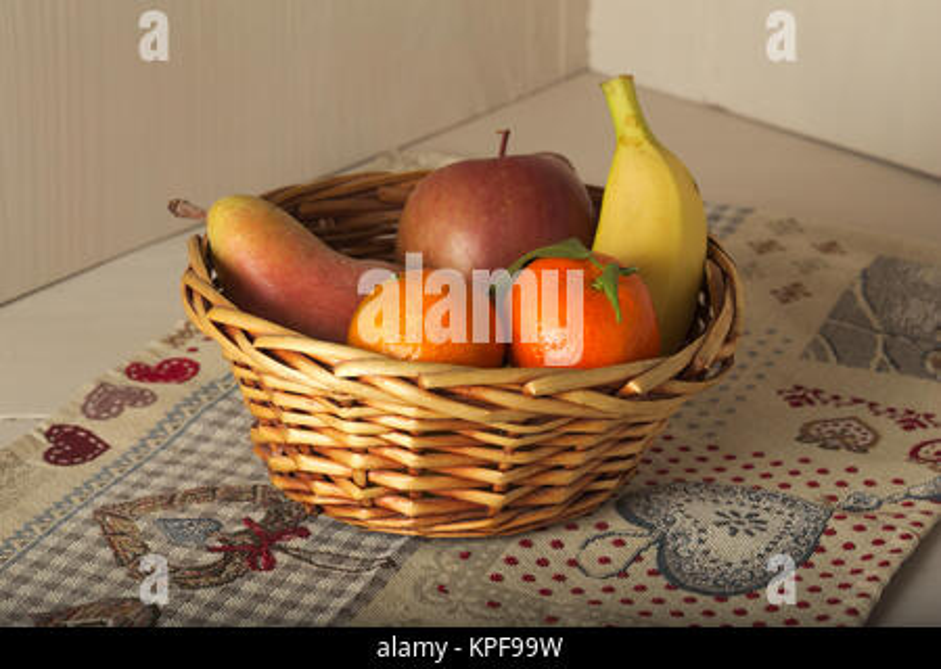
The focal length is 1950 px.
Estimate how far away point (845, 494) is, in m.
0.803
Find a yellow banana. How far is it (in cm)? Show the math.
Position in the image: (653, 216)
Endpoints: (620, 76), (682, 341)
Size in pixels = √((682 - 620)² + (341 - 76)²) = 272 px
Actual size ≈ 11.2 cm
Depth = focal length × actual size / size in pixels = 1950 × 11.2 / 272 = 80.3 cm
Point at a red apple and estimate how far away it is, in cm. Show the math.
Position in the image: (494, 210)
Endpoints: (398, 233), (586, 193)
Size in pixels = √((586 - 398)² + (233 - 193)²) = 192 px
Actual size ≈ 8.0 cm
Depth = focal length × actual size / size in pixels = 1950 × 8.0 / 192 = 81.2 cm
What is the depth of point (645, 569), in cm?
75.5
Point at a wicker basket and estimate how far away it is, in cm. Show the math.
Position in the image: (446, 410)
Endpoints: (191, 318), (659, 431)
Size in pixels = √((659 - 191)² + (431 - 318)²) = 481 px
Actual size ≈ 18.1 cm
Depth = focal length × actual size / size in pixels = 1950 × 18.1 / 481 = 73.4 cm
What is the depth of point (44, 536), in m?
0.767
